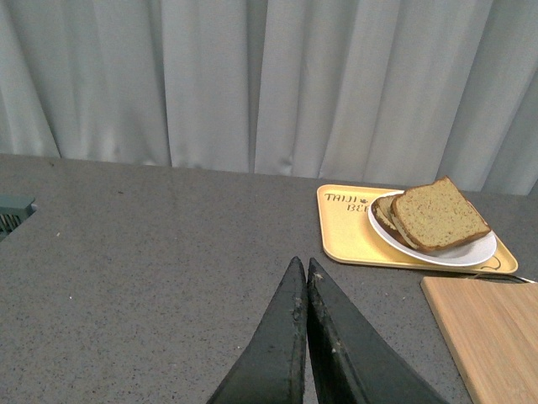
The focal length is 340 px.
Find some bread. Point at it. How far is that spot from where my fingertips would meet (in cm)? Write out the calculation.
Where the fingertips would meet: at (302, 267), depth ≈ 10.2 cm
Bread: at (432, 215), depth ≈ 53.6 cm
Forward = object depth - fingertip depth = 53.6 - 10.2 = 43.4 cm
Right of the fingertips ≈ 25.3 cm
Down from the fingertips ≈ -0.5 cm
Straight-line distance = √(forward² + right² + down²) = √(43.4² + 25.3² + (-0.5)²) = 50.2 cm
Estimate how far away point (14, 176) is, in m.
0.690
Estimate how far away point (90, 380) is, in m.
0.343
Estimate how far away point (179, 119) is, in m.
0.690
